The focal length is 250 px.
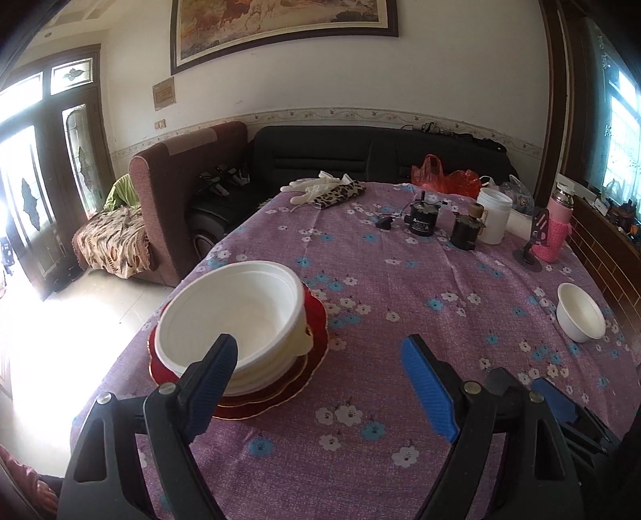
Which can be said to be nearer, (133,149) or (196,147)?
(196,147)

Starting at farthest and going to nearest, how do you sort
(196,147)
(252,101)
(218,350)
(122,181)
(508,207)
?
(122,181) → (252,101) → (196,147) → (508,207) → (218,350)

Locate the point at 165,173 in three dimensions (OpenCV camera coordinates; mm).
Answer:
(-818, -512, 1039)

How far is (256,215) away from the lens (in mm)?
559

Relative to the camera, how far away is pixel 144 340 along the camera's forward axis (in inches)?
10.55

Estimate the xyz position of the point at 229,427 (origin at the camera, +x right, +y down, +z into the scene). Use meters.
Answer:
(-0.090, 0.155, 0.195)

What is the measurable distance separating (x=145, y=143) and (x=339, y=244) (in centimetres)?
277.1

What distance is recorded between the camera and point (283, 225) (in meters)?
0.52

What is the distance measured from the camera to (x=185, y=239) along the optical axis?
52.65 inches

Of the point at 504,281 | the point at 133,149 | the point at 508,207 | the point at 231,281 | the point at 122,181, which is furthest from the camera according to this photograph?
the point at 133,149

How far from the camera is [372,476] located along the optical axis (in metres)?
0.16

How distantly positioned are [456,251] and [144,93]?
2.98 m

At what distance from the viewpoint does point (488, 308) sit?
0.32 m

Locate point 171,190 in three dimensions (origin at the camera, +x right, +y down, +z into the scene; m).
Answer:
(-0.813, -0.436, 1.116)

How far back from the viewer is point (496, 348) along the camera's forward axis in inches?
10.11

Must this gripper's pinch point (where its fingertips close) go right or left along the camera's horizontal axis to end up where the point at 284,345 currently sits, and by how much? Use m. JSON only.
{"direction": "left", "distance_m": 0.028}

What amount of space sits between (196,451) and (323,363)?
171 mm

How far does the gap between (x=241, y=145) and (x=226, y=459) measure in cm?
193.6

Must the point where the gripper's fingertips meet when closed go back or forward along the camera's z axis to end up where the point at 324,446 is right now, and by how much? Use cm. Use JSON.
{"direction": "forward", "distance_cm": 5.6}

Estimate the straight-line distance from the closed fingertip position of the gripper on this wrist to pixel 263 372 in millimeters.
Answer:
84

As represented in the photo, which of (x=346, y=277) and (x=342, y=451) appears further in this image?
(x=346, y=277)

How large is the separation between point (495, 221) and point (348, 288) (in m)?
0.36

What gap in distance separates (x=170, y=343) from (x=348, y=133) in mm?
1594

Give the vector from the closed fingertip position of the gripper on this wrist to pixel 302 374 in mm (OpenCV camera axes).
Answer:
(-17, 63, 85)

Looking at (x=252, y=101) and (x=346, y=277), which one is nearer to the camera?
(x=346, y=277)

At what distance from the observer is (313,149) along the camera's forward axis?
1.47 meters

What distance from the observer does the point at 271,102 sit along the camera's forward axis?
60.49 inches
